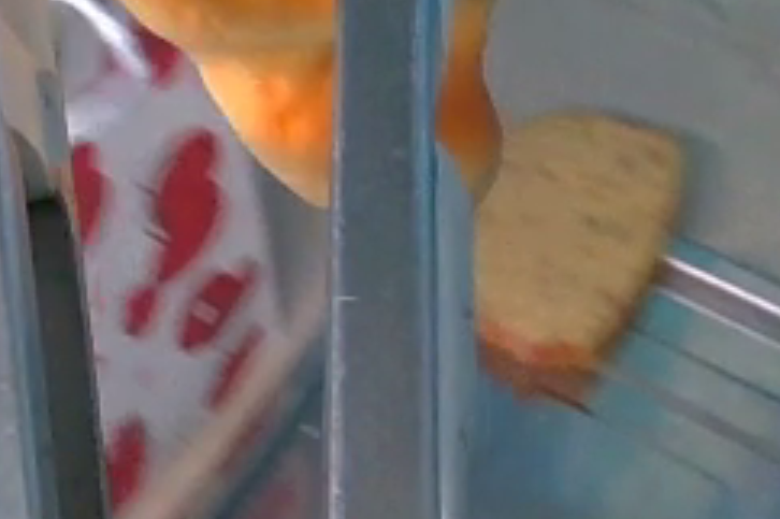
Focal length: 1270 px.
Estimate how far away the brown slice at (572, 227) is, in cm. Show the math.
Physical span ≈ 12.1 cm
Edges: (513, 387), (613, 121)
Span in the image = √((613 - 513)² + (387 - 121)²) = 284 px
Depth = focal length × physical span / span in the image = 1270 × 12.1 / 284 = 54.1 cm
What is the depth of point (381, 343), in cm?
8.6
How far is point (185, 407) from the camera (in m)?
0.503
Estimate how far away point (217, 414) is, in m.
0.527
